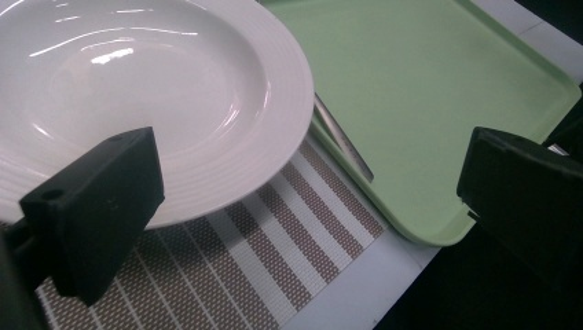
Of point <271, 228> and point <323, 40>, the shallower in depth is point <271, 228>.
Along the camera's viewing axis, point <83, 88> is 18.2cm out.
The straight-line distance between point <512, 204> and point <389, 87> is 22.6cm.
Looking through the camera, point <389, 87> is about 27.8cm away.
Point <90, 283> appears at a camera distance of 6.0cm.
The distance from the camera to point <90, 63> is 19.2cm.
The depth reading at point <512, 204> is 7.1cm.
